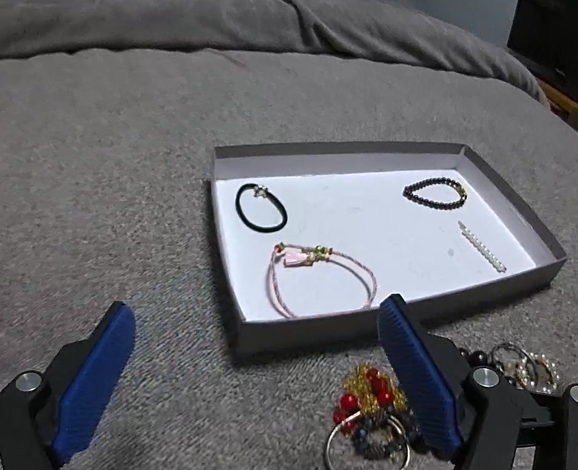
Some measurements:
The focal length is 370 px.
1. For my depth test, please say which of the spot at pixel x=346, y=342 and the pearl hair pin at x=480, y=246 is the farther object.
Farther: the pearl hair pin at x=480, y=246
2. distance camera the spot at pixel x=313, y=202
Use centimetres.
The spot at pixel x=313, y=202 sits about 33.6 cm away.
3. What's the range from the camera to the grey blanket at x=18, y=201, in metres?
Roughly 0.272 m from the viewpoint.
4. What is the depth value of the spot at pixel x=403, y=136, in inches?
Maybe 18.3 in.
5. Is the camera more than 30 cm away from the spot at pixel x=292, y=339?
no
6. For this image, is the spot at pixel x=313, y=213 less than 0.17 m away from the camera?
no
